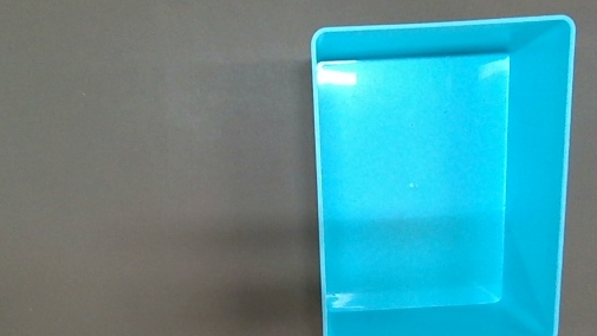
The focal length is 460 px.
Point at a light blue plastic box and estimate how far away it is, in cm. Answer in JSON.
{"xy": [441, 118], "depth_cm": 52.7}
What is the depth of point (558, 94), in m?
0.439
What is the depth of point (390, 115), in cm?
52.5
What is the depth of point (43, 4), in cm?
50.1
